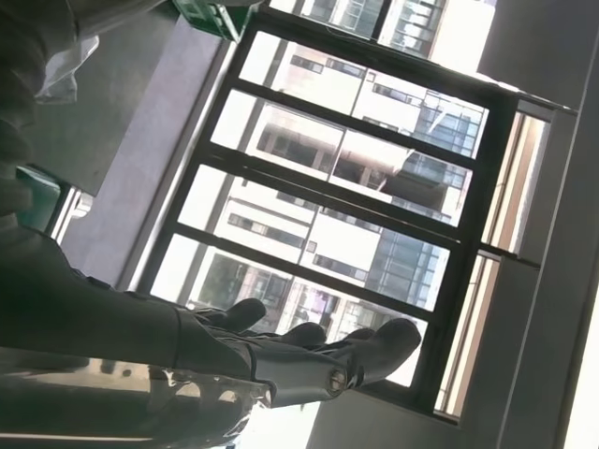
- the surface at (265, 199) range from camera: 122.9in
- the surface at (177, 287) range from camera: 120.1in
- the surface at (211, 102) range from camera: 126.1in
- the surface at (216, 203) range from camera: 123.5in
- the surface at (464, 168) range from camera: 120.3in
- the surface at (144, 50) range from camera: 30.9in
